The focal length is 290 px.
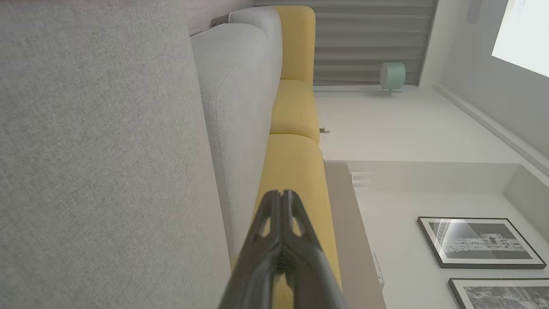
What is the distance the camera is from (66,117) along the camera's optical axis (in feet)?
0.52

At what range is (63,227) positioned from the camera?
0.15 meters

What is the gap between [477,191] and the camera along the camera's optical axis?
87.60 inches

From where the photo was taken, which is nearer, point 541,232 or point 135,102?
point 135,102

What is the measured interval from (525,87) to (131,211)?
10.527 ft

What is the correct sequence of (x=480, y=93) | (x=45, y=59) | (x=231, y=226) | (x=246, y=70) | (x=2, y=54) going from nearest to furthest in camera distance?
(x=2, y=54) < (x=45, y=59) < (x=231, y=226) < (x=246, y=70) < (x=480, y=93)

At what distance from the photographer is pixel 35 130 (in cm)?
14.0

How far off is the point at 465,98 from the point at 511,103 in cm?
68.7

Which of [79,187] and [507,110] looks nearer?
[79,187]

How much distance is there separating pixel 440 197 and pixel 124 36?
2.46 m

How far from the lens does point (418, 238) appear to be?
1811 millimetres

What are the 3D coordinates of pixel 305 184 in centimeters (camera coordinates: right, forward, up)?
(14.6, 134.0, -13.8)

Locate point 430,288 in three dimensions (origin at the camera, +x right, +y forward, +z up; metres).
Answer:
(0.842, 1.488, -0.723)

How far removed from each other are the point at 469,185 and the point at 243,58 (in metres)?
2.13

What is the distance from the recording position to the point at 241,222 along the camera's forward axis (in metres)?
0.84

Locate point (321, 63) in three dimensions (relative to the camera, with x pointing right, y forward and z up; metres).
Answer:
(0.599, 3.777, 1.164)

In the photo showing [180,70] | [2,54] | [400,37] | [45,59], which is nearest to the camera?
[2,54]

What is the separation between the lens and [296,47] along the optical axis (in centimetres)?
279.5

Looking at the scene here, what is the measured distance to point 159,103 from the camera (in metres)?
0.26

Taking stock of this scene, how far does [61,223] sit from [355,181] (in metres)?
2.18

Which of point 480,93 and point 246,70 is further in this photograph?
point 480,93

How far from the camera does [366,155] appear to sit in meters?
2.22

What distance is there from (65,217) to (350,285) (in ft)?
4.08
